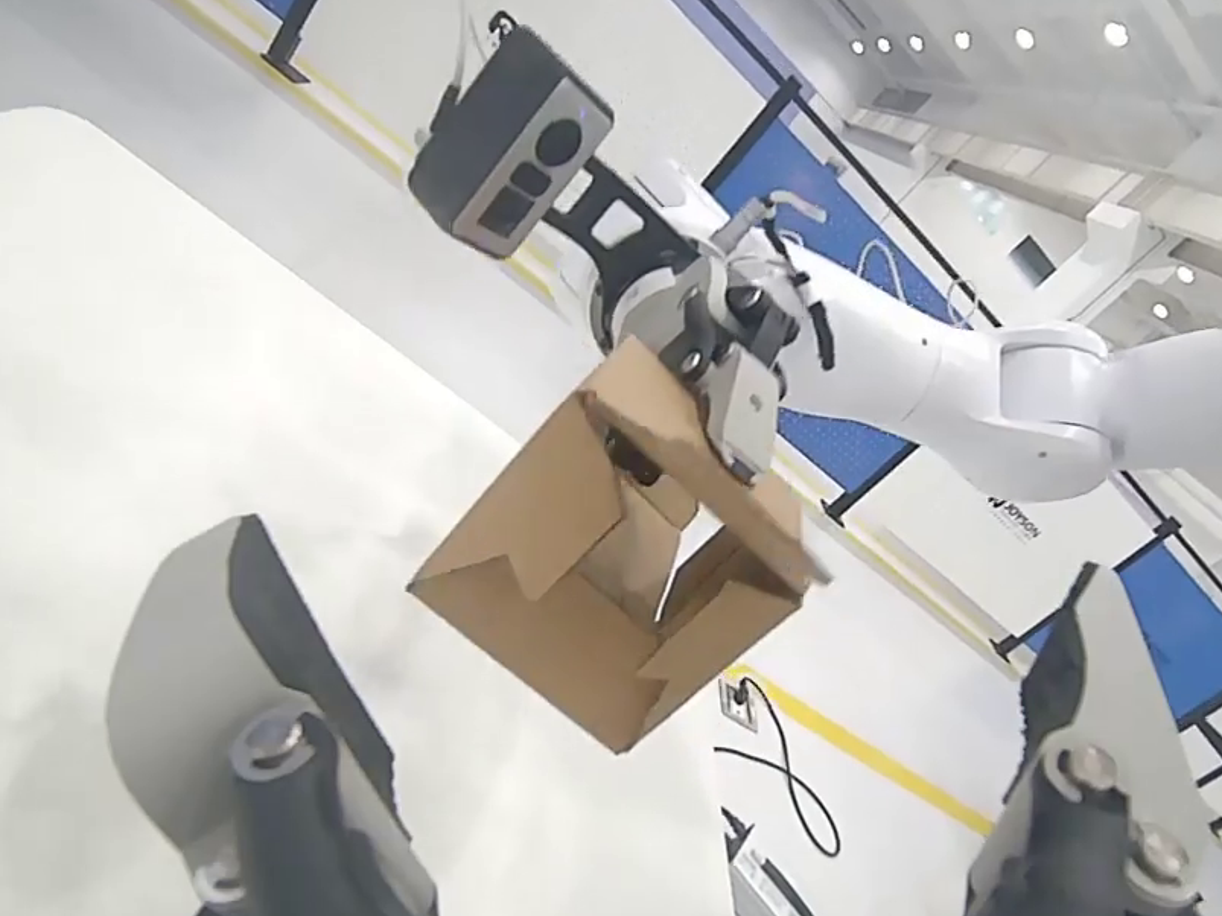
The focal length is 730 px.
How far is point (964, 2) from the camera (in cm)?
559.6
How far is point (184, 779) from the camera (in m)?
0.078
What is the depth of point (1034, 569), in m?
3.928
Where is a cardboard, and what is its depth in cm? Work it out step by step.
Position in the image: (556, 575)
Opposite edges: (516, 457), (728, 665)
Size in pixels = √((728 − 516)² + (665 − 457)²) = 297 px
Actual size ≈ 7.9 cm
Distance from the camera = focal length × actual size ÷ size in pixels = 730 × 7.9 ÷ 297 = 19.4 cm
